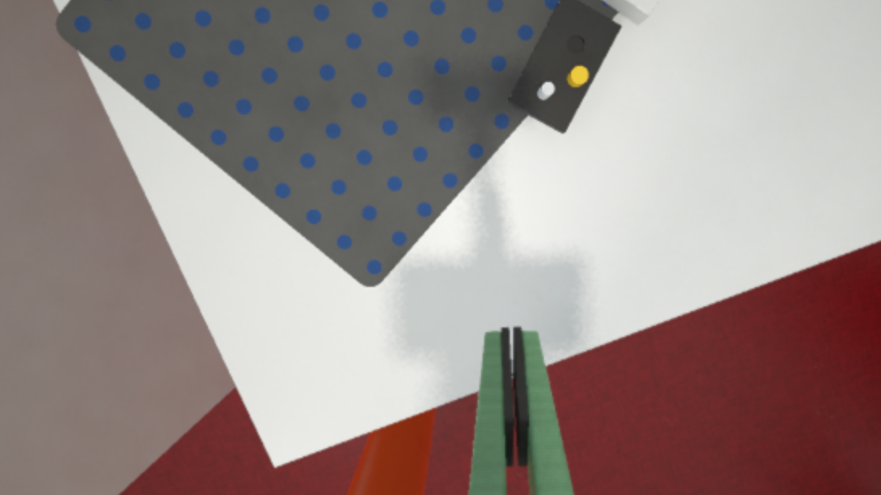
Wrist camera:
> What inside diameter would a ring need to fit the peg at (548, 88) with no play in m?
about 0.008 metres
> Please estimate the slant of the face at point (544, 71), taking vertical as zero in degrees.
about 90°
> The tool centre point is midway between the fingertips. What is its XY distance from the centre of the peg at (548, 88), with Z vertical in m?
about 0.103 metres
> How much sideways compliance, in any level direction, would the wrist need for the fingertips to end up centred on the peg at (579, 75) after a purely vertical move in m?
about 0.123 metres
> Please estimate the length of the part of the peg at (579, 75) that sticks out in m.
about 0.012 metres
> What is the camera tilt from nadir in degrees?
about 10°
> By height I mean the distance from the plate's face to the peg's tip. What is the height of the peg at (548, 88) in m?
about 0.020 metres
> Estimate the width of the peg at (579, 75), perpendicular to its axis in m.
about 0.012 metres
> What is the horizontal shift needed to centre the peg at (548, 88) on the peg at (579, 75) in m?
about 0.024 metres
